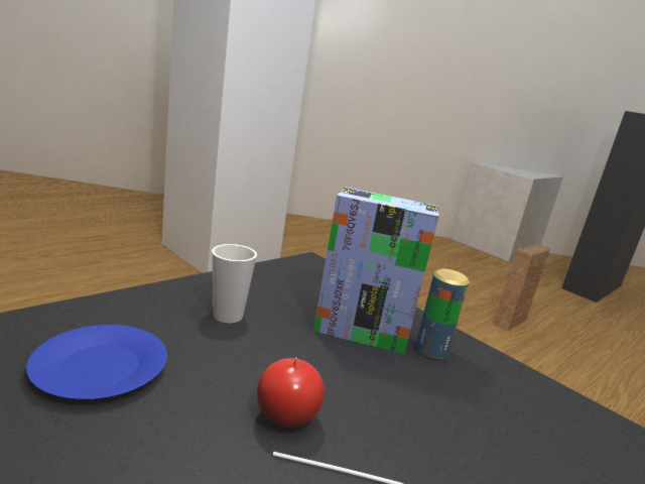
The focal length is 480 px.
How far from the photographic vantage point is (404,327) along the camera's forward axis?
0.728 metres

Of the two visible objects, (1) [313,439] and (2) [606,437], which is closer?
(1) [313,439]

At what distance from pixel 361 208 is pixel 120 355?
0.379 metres

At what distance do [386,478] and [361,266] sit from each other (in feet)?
0.977

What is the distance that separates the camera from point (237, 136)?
6.945 ft

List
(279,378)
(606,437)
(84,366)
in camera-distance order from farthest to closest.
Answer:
(606,437) → (84,366) → (279,378)

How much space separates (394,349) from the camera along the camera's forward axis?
742mm

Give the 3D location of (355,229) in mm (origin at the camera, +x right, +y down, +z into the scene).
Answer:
(48, -18, 698)

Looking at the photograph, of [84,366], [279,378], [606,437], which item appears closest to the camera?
[279,378]

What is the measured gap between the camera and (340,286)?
2.397 feet

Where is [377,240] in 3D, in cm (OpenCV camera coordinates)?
(8.0, -0.2, 69.6)

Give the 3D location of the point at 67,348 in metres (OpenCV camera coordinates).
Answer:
(-0.326, 0.135, 0.611)

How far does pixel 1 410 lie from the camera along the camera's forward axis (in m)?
0.508

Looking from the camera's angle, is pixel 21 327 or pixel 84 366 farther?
pixel 21 327

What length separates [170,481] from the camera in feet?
1.506

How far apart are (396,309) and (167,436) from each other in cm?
36.3

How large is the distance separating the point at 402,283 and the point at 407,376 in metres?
0.133

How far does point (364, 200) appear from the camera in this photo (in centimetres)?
68.3

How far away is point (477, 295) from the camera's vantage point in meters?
2.583

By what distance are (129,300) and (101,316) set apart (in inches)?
2.34

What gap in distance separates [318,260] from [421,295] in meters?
1.526

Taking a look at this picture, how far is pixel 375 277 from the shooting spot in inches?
28.11
